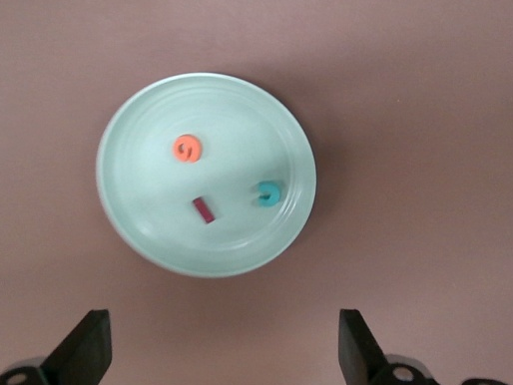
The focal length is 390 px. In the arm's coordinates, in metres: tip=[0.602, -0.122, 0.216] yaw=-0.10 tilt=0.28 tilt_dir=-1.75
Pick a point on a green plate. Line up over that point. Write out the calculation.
Green plate: pixel (253, 140)
Spot straight below the gripper: (243, 156)
Error right in the image ≈ 0.009 m
Error up in the image ≈ 0.017 m
Image right, in the arm's axes = (cos(yaw), sin(yaw)) = (cos(-0.10), sin(-0.10)) = (0.995, -0.100)
Image up, in the arm's axes = (-sin(yaw), cos(yaw)) = (0.100, 0.995)
Move = error right × image right + error up × image up = 0.009 × (0.995, -0.100) + 0.017 × (0.100, 0.995) = (0.011, 0.016) m
Goal = tip + move = (0.602, -0.122) + (0.011, 0.016) = (0.613, -0.106) m
Length of the move = √(0.011² + 0.016²) = 0.019 m
Lined up before the move (within 0.02 m)? 0.019 < 0.02, so yes
